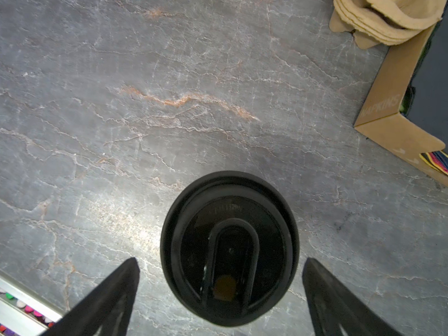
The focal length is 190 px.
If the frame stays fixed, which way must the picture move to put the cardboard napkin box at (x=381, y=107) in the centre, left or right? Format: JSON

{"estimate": "left"}

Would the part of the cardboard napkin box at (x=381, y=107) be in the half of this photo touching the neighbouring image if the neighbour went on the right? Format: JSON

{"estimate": "yes"}

